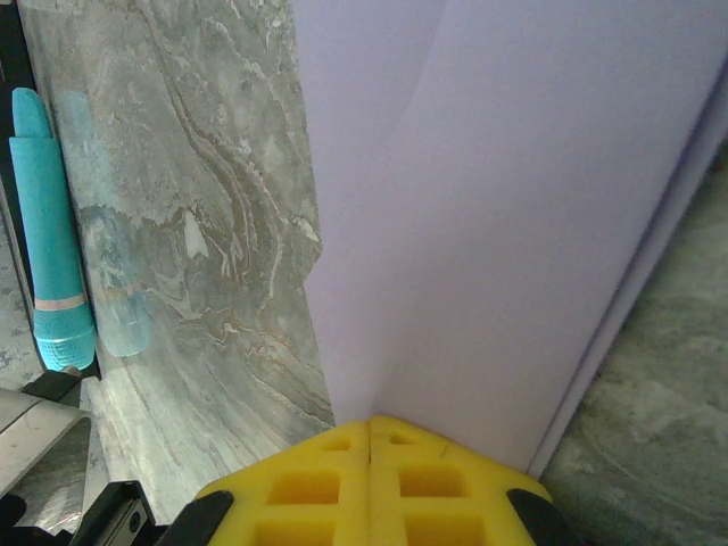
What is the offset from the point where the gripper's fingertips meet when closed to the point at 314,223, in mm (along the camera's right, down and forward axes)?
(-13, -47, 8)

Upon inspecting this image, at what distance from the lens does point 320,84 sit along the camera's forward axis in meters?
0.089

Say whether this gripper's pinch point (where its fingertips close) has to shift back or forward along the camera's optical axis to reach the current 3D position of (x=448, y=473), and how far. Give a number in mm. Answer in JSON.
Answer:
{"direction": "back", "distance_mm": 22}

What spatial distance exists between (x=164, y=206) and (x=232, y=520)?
153 millimetres

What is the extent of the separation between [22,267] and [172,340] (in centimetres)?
31.6

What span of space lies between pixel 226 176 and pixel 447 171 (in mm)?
83

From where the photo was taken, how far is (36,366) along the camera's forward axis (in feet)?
1.942

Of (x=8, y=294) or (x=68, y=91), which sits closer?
(x=68, y=91)

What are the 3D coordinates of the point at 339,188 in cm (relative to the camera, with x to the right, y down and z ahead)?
(-0.5, -1.7, 9.0)

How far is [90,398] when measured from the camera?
0.580 m

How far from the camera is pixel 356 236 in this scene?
89 mm

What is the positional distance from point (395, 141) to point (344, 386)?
57 millimetres

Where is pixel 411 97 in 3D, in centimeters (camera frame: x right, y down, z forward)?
(0.7, -2.9, 7.2)

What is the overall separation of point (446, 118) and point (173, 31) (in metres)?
0.117

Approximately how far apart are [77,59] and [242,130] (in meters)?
0.204

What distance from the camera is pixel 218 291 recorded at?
0.154 meters

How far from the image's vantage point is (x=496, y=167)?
62mm

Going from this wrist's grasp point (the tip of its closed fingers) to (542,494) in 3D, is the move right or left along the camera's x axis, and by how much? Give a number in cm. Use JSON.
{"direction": "right", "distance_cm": 2.4}

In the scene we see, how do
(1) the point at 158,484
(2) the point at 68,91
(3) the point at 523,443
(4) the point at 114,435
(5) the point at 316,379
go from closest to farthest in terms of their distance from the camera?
1. (3) the point at 523,443
2. (5) the point at 316,379
3. (2) the point at 68,91
4. (1) the point at 158,484
5. (4) the point at 114,435

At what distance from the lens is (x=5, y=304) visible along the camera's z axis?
22.48 inches

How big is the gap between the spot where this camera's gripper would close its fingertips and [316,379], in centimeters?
2.7

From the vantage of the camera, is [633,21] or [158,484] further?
[158,484]

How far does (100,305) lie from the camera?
14.33 inches

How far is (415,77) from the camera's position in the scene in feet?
0.230

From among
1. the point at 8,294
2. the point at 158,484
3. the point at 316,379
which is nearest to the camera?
the point at 316,379

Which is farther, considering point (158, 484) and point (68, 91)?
point (158, 484)

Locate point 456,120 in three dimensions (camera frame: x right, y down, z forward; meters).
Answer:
(0.014, -0.023, 0.066)
